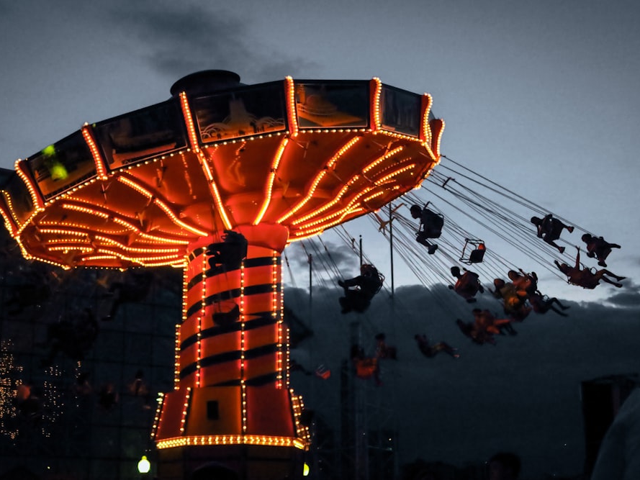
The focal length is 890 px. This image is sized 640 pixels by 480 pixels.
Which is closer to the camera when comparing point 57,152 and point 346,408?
point 57,152

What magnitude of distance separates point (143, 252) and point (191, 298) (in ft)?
9.91

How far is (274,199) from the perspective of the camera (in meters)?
19.0

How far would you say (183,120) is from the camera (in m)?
16.0

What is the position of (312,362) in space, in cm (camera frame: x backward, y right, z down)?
(-3133, -28, 430)

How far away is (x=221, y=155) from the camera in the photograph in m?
17.4

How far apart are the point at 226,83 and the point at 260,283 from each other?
4240 mm

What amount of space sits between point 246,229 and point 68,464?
1582 centimetres

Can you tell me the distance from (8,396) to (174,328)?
6929mm

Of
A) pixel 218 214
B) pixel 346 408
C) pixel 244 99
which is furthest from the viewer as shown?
pixel 346 408

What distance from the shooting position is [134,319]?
3377cm

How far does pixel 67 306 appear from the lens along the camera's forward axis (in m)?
32.3

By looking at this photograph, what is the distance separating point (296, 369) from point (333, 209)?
436 centimetres

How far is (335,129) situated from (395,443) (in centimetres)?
1519

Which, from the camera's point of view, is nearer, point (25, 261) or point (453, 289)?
point (453, 289)

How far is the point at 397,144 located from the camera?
58.5 ft

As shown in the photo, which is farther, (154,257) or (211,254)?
(154,257)

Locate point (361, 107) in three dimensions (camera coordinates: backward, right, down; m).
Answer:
(-16.07, 0.74, -2.39)

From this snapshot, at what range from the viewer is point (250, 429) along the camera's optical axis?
676 inches

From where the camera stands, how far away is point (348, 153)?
18.0 meters

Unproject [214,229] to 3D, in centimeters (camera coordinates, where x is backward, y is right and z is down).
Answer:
(-1874, -221, -21)

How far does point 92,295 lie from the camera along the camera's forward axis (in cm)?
3282

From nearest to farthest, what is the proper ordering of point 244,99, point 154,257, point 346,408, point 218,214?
point 244,99, point 218,214, point 154,257, point 346,408
